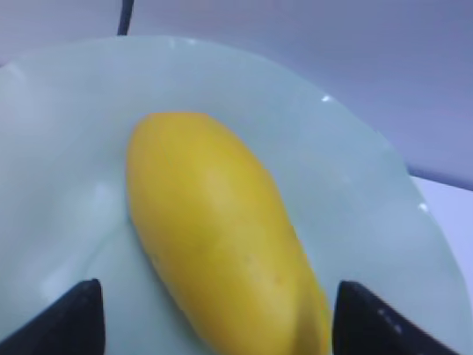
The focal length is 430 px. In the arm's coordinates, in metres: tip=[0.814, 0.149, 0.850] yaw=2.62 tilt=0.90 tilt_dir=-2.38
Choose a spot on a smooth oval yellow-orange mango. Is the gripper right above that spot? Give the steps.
Smooth oval yellow-orange mango: at (250, 321)
Where the gripper would land: (160, 344)
Offset right in the image ≈ 0.014 m
Offset up in the image ≈ 0.000 m
Image right, in the arm's axes = (cos(yaw), sin(yaw)) = (cos(2.62), sin(2.62)) = (-0.867, 0.498)
Image up, in the arm's axes = (-sin(yaw), cos(yaw)) = (-0.498, -0.867)
Move = offset right × image right + offset up × image up = 0.014 × (-0.867, 0.498) + 0.000 × (-0.498, -0.867) = (-0.012, 0.007) m
Goal = tip + move = (0.814, 0.149) + (-0.012, 0.007) = (0.802, 0.156) m
Length of the move = √((-0.012)² + 0.007²) = 0.014 m
Lined up (within 0.02 m)? 0.014 < 0.02, so yes
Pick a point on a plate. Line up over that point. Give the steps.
Plate: at (27, 216)
Where the gripper would land: (160, 344)
Offset right in the image ≈ -0.057 m
Offset up in the image ≈ 0.040 m
Image right, in the arm's axes = (cos(yaw), sin(yaw)) = (cos(2.62), sin(2.62)) = (-0.867, 0.498)
Image up, in the arm's axes = (-sin(yaw), cos(yaw)) = (-0.498, -0.867)
Move = offset right × image right + offset up × image up = -0.057 × (-0.867, 0.498) + 0.040 × (-0.498, -0.867) = (0.029, -0.063) m
Goal = tip + move = (0.814, 0.149) + (0.029, -0.063) = (0.843, 0.086) m
Length of the move = √(0.029² + (-0.063)²) = 0.069 m
Already lined up (within 0.02 m)? 0.069 ≥ 0.02, so no
